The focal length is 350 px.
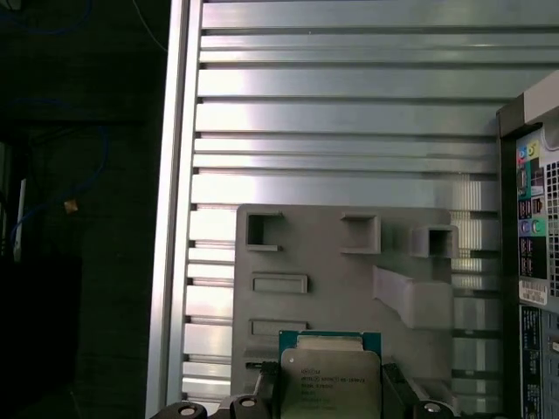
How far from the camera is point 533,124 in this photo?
0.974ft

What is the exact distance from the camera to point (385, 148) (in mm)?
360

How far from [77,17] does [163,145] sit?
129.4 cm

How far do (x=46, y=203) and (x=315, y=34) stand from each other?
1.24m

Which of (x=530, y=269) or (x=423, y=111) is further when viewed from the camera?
(x=423, y=111)

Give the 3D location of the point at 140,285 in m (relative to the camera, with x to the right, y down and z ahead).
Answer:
(-0.481, 0.246, 1.186)

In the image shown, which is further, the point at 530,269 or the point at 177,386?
the point at 177,386

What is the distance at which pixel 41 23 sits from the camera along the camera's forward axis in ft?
4.26

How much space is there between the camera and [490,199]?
348 mm

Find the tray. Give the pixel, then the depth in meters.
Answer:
[341, 288], 0.347 meters

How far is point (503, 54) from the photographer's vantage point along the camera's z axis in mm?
356

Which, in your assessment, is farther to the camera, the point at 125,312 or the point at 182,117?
the point at 125,312

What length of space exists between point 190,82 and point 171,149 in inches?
3.08

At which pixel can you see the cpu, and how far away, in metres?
(332,377), 0.123 metres

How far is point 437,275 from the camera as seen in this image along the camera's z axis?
34.2cm

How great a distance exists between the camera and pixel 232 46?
0.38 meters

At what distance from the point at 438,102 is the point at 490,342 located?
0.25m

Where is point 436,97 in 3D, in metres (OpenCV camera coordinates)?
(0.164, -0.122, 0.360)

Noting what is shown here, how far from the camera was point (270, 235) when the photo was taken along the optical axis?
357 millimetres
